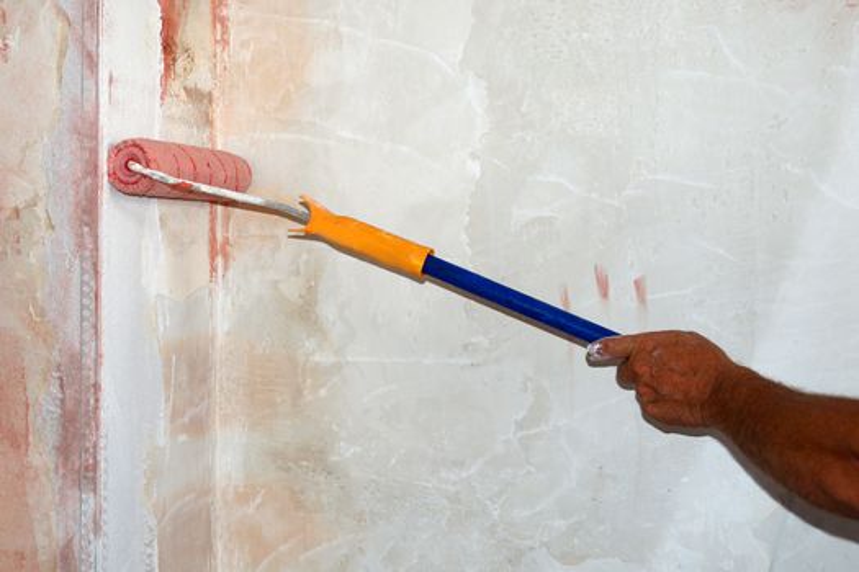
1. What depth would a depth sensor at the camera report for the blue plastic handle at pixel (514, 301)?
109.4 cm
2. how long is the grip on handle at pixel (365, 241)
11.9 cm
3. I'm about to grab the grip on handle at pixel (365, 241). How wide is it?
2.8 cm
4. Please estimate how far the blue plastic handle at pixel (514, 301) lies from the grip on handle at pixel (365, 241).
13.9 cm
